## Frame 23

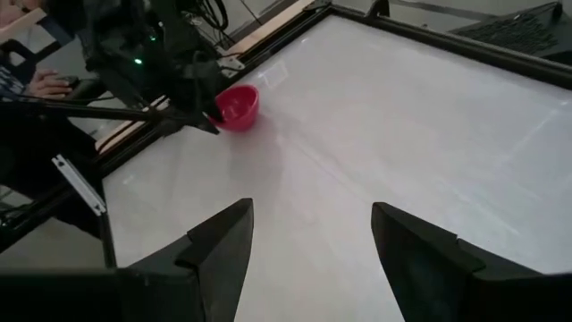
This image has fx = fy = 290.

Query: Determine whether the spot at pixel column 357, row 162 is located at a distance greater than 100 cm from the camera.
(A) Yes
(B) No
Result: B
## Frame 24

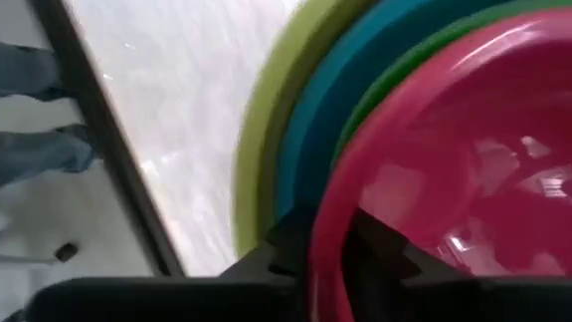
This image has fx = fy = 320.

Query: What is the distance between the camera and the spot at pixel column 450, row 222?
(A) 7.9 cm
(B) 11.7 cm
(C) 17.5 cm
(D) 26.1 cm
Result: B
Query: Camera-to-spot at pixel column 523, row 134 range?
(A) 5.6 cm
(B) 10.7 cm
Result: B
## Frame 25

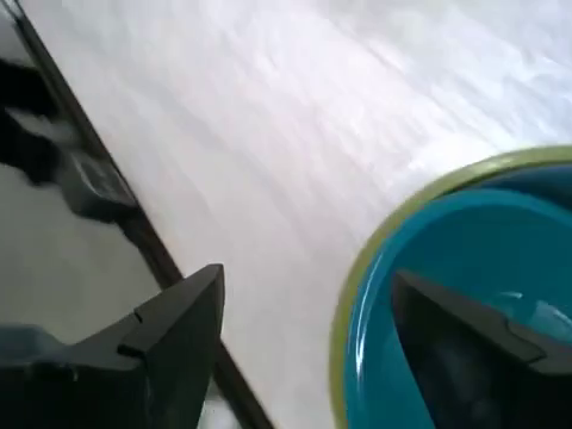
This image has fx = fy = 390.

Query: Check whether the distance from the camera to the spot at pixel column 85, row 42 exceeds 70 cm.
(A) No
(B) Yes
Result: A
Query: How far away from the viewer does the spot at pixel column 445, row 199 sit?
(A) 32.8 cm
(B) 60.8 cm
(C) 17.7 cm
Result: C
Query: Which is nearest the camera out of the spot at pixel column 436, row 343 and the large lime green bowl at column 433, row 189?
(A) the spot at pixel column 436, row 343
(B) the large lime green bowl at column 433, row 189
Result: A
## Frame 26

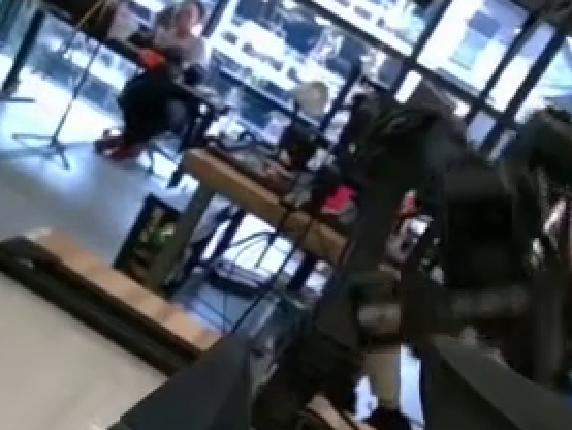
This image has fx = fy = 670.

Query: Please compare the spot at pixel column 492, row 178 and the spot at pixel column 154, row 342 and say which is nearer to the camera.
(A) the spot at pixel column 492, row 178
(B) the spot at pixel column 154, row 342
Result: A
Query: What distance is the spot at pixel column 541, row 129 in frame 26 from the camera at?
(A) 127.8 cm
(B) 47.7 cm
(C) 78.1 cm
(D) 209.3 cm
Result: B
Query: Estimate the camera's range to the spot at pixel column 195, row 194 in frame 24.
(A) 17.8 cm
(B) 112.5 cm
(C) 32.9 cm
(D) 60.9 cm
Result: A
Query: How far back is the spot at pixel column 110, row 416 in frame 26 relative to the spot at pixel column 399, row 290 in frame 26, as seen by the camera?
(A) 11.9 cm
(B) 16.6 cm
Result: B
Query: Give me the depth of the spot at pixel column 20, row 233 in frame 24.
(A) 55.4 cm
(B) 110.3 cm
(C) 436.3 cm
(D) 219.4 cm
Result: B
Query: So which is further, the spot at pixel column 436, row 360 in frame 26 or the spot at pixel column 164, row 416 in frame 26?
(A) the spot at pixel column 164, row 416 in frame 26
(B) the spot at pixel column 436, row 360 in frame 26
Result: B
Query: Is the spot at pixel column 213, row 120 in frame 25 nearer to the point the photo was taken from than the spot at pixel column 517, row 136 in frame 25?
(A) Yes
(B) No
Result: B
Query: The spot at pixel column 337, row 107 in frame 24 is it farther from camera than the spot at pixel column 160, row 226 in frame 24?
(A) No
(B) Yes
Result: A
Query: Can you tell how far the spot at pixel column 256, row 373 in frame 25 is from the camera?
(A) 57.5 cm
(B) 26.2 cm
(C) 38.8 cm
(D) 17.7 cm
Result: B
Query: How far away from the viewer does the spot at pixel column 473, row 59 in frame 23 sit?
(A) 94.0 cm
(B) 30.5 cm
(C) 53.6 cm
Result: C
